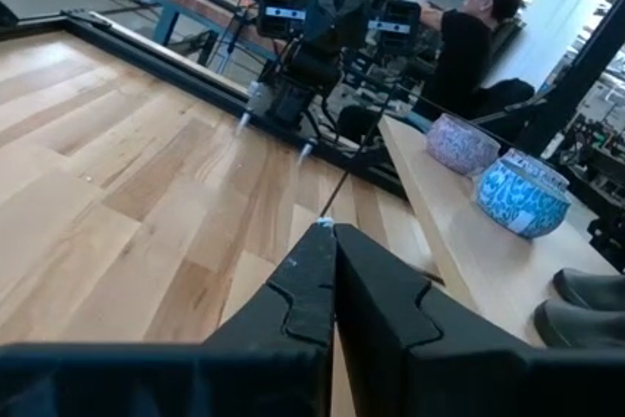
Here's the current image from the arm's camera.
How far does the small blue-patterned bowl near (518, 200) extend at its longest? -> Probably 2.4 inches.
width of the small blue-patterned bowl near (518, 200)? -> About 1.6 inches, judging by the image.
